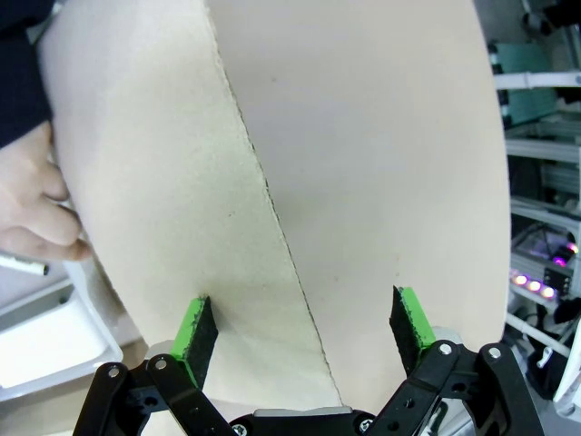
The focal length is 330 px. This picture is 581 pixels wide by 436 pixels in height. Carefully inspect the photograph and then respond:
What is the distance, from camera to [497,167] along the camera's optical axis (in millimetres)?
383

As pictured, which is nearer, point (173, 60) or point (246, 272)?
point (173, 60)

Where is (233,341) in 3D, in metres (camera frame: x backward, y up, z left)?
(-0.160, -0.059, 0.029)

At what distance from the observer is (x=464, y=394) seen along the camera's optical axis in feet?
0.288

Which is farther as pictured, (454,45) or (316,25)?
(454,45)

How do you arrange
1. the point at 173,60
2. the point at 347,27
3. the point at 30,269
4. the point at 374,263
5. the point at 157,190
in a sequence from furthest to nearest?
the point at 374,263, the point at 347,27, the point at 30,269, the point at 157,190, the point at 173,60

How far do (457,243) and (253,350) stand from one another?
12.97 inches

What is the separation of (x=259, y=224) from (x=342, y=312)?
25.5cm

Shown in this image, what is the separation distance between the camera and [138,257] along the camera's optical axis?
0.514 ft

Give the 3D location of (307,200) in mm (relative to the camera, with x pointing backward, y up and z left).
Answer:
(-309, 24, -15)

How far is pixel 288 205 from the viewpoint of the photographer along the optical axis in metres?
0.304

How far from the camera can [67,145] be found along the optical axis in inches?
5.50

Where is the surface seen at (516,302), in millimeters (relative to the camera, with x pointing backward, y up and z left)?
(-1791, -509, -1484)

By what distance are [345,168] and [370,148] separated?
34 millimetres

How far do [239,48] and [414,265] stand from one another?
0.300 m

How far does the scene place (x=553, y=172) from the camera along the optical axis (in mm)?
1317

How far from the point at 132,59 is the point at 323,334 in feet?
1.060

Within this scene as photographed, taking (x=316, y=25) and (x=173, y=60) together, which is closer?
(x=173, y=60)

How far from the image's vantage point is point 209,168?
124mm

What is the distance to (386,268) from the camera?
14.13 inches

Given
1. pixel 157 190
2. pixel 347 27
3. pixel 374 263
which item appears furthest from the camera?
pixel 374 263

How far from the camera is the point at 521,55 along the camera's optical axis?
3.851ft

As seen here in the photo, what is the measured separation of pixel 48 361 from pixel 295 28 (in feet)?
1.339
